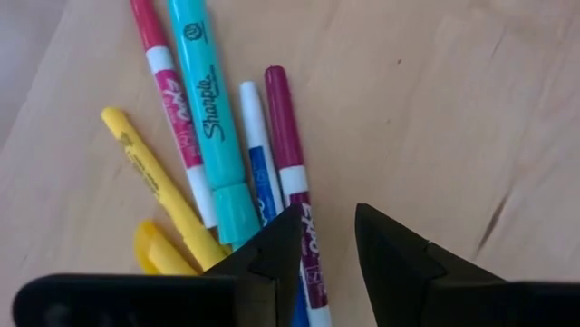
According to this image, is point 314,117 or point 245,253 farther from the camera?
point 314,117

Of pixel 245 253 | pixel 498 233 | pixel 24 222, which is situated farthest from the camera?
pixel 24 222

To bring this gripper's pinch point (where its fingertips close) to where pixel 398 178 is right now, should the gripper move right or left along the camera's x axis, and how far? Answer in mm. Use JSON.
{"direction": "right", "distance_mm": 41}

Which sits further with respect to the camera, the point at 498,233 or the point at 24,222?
the point at 24,222

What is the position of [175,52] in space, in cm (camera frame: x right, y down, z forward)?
(-6.1, -5.9, 15.1)

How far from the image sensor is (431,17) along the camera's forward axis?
0.145 m

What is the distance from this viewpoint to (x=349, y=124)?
5.73 inches

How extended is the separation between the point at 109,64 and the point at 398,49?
0.152 meters

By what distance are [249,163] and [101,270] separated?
0.096 meters

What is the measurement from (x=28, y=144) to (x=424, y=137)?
0.688 feet

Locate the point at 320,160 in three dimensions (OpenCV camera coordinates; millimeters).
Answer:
(14, -3, 146)

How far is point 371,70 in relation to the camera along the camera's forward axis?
146 millimetres

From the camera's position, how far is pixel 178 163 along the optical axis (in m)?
0.149

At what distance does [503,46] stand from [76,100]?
0.220m

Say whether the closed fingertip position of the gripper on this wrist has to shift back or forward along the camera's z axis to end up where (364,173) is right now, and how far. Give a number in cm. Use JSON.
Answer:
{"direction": "forward", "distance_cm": 3.4}

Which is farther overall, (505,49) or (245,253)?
(505,49)

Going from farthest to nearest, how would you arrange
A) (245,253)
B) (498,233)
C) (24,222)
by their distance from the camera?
(24,222) > (498,233) > (245,253)

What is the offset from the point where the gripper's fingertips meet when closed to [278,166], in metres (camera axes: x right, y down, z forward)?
(-0.017, -0.019, 0.029)

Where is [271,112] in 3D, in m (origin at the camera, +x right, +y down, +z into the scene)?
(-0.010, -0.026, 0.140)

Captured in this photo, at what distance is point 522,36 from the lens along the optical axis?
0.138 meters

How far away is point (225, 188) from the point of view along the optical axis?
0.438 ft

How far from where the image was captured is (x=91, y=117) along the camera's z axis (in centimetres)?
15.7

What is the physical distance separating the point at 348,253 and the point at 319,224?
19 millimetres

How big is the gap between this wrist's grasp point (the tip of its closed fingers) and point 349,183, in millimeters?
40

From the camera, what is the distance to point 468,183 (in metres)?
0.140

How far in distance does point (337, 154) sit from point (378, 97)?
3.5cm

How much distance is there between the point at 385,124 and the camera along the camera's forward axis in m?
0.144
